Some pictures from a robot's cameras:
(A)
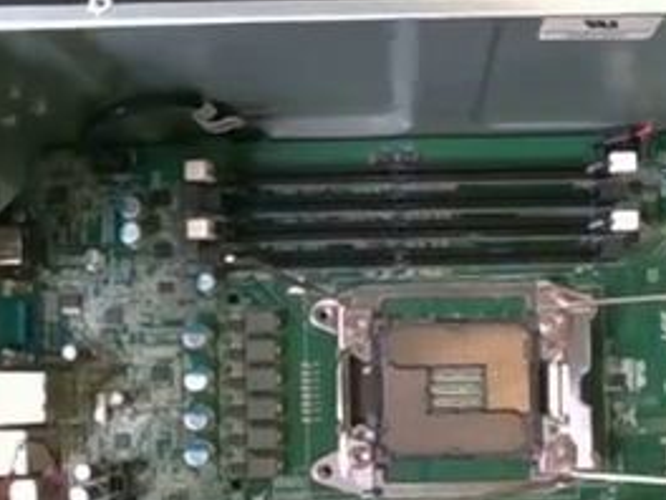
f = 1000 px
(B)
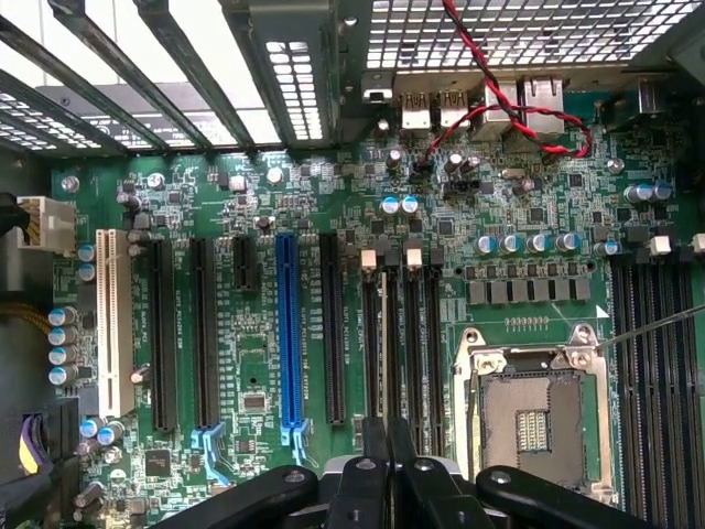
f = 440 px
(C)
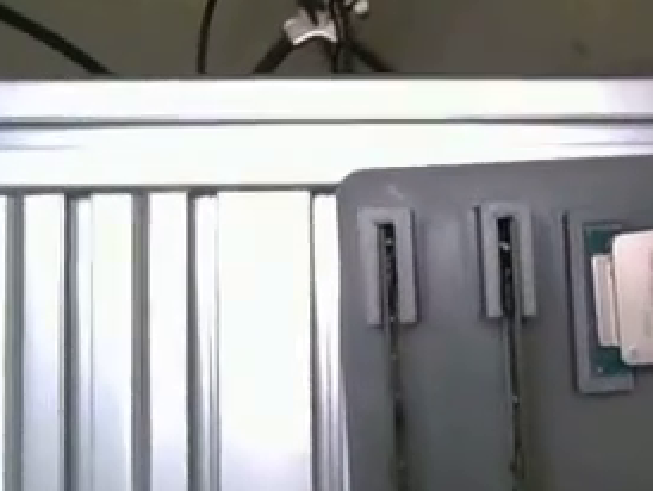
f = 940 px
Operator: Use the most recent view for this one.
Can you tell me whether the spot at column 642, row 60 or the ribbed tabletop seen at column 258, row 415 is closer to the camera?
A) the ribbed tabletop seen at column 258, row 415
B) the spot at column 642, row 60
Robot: A)
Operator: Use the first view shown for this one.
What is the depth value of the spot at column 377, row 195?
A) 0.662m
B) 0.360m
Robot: B)
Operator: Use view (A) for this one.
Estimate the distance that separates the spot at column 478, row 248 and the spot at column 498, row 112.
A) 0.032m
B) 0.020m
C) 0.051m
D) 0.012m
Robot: C)
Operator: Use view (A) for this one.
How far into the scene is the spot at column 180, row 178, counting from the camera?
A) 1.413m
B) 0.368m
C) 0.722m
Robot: B)
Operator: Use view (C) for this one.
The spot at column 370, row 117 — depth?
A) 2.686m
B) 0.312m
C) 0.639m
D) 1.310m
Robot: B)
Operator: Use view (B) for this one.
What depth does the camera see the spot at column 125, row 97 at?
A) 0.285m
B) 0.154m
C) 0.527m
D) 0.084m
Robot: B)
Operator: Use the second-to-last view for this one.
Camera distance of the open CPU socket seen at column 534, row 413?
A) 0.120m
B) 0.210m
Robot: B)
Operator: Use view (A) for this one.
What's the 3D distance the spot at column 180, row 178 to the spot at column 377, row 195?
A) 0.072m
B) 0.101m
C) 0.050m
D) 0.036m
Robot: A)
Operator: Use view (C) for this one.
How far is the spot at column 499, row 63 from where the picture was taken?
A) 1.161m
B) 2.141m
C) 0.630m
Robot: A)
